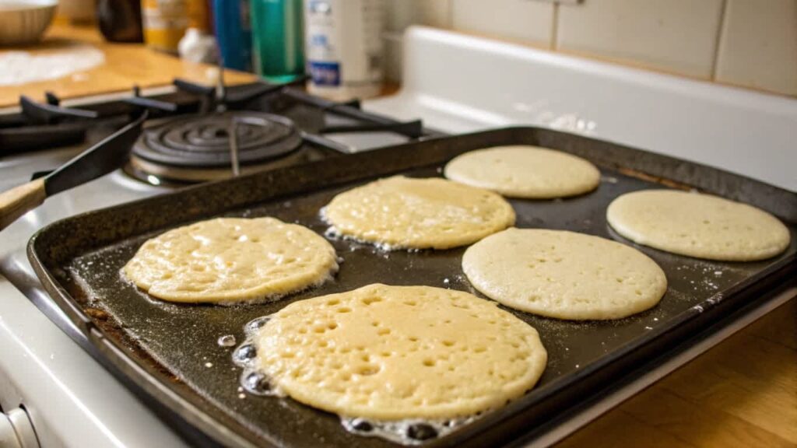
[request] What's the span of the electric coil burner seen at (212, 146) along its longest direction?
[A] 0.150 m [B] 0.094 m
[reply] A
